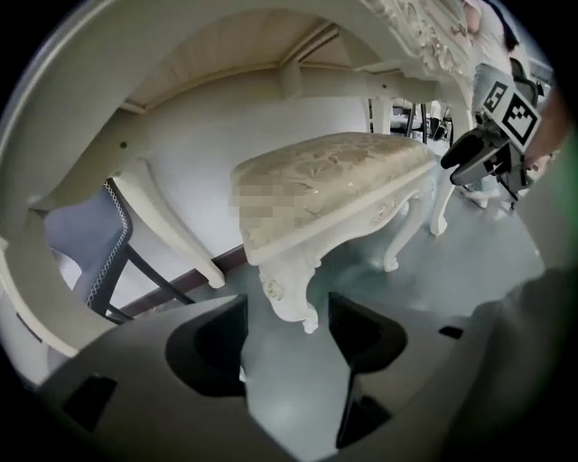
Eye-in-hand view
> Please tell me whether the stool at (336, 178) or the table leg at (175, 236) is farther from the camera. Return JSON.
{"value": "table leg"}
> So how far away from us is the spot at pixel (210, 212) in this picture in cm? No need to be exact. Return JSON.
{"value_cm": 42}
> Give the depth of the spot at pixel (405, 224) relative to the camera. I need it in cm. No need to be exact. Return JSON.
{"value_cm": 29}
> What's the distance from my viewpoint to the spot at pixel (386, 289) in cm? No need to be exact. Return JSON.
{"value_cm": 37}
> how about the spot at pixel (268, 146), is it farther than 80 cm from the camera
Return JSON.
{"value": false}
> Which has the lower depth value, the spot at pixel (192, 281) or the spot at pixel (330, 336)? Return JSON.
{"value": "spot at pixel (330, 336)"}
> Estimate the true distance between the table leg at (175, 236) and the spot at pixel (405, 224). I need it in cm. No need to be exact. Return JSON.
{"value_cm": 62}
